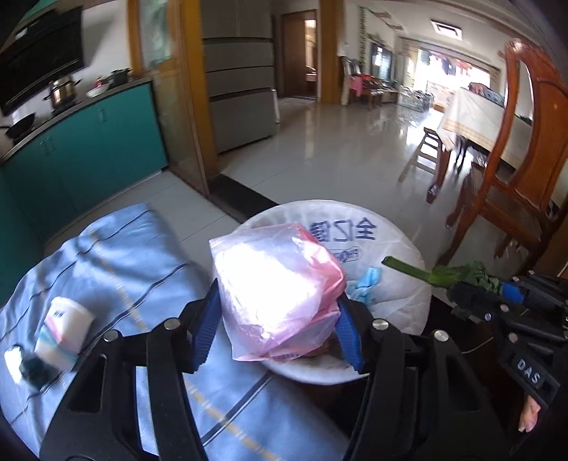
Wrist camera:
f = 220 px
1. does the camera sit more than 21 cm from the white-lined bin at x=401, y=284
yes
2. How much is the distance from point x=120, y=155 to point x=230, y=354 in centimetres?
about 163 cm
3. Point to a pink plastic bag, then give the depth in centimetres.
x=277, y=284, 8 cm
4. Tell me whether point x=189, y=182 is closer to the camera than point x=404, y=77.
yes
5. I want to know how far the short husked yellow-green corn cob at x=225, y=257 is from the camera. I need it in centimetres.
no short husked yellow-green corn cob in this image
